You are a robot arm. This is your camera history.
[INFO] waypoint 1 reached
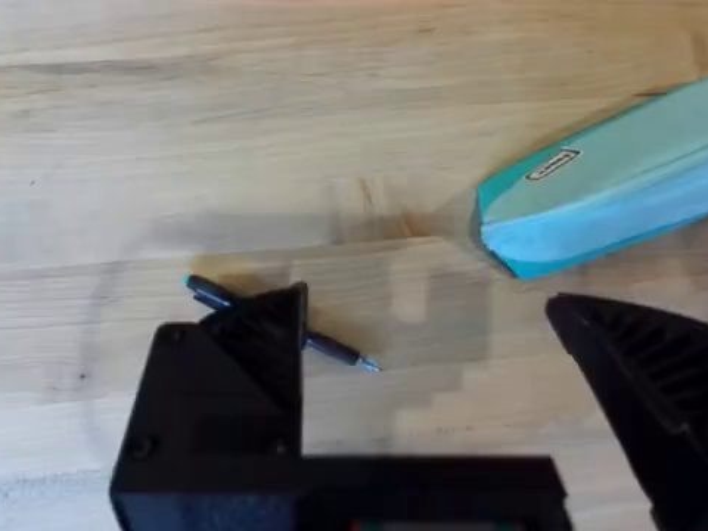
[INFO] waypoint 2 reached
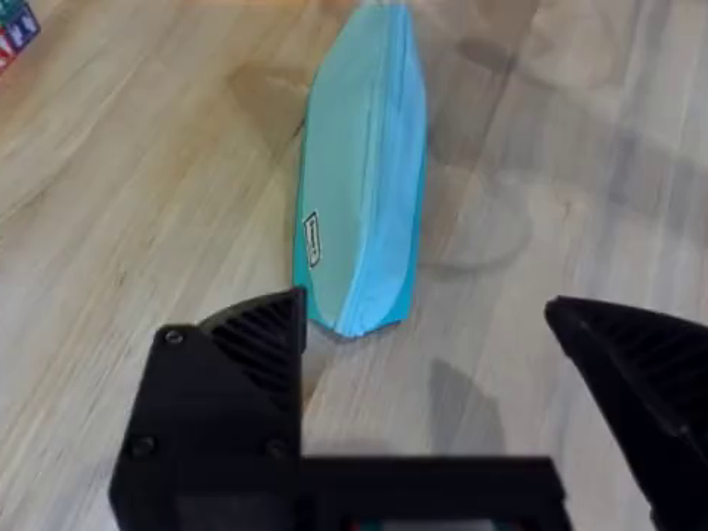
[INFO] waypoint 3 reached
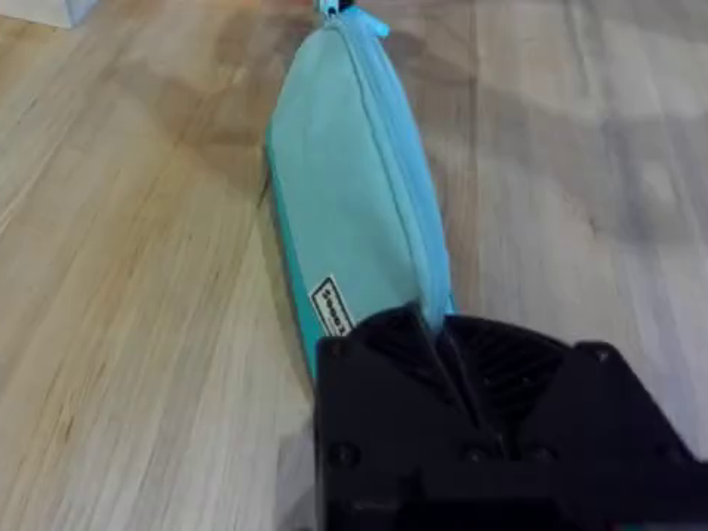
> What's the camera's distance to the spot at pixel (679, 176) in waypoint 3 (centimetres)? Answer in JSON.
{"value_cm": 39.3}
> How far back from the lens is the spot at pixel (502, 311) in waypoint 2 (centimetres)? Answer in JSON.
{"value_cm": 37.5}
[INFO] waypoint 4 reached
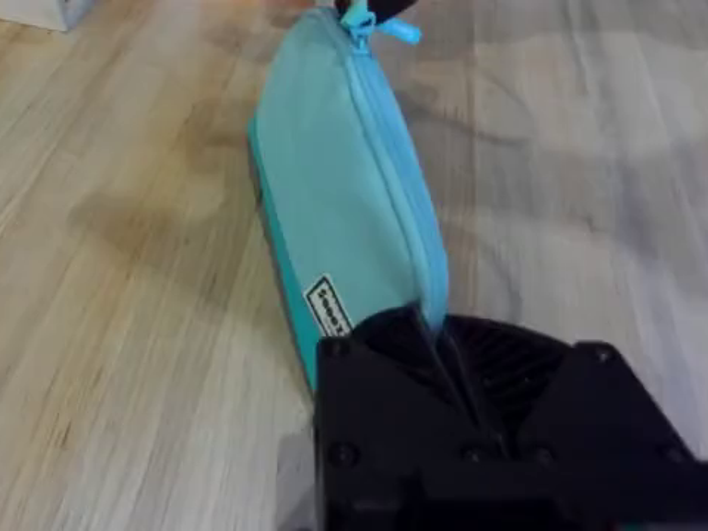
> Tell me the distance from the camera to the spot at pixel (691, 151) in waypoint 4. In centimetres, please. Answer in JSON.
{"value_cm": 40.7}
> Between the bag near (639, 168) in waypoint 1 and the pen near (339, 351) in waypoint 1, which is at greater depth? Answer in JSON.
{"value": "pen"}
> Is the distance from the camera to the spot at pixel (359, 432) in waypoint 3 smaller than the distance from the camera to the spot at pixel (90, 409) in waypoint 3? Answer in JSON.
{"value": true}
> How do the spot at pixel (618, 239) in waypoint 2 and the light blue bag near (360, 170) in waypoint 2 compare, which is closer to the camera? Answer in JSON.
{"value": "light blue bag near (360, 170) in waypoint 2"}
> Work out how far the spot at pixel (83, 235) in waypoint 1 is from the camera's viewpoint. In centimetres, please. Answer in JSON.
{"value_cm": 34.8}
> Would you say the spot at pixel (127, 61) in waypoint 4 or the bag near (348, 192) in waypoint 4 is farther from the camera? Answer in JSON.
{"value": "spot at pixel (127, 61) in waypoint 4"}
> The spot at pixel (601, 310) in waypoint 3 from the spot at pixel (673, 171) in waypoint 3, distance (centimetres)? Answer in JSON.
{"value_cm": 14.3}
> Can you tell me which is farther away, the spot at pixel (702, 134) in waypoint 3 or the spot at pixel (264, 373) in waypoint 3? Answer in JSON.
{"value": "spot at pixel (702, 134) in waypoint 3"}
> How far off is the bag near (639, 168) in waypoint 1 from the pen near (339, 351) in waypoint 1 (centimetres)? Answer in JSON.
{"value_cm": 20.9}
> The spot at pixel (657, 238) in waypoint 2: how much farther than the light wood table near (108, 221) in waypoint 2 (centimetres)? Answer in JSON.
{"value_cm": 5.9}
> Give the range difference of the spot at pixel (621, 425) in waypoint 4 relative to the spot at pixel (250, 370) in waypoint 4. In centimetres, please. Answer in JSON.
{"value_cm": -14.8}
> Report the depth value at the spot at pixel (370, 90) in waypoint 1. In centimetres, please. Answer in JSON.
{"value_cm": 38.6}
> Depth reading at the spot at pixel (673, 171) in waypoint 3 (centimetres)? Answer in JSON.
{"value_cm": 39.4}
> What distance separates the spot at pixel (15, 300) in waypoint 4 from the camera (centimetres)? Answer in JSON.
{"value_cm": 27.0}
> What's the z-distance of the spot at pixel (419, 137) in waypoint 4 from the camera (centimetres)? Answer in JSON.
{"value_cm": 38.2}
